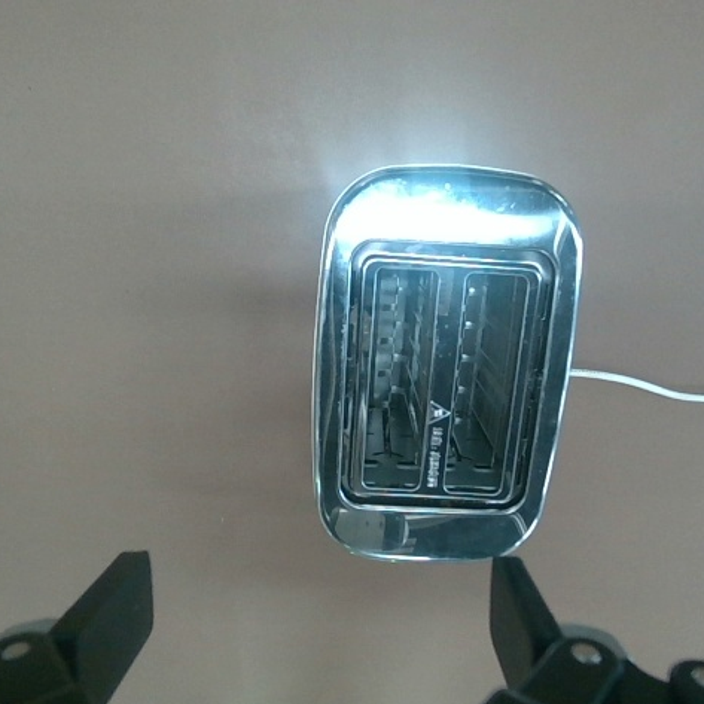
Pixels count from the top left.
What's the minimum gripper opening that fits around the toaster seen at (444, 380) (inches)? 6.1 inches wide.
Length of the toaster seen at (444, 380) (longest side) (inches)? It's about 9.6 inches long.
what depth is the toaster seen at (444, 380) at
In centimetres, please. Roughly 34.8 centimetres from the viewpoint.
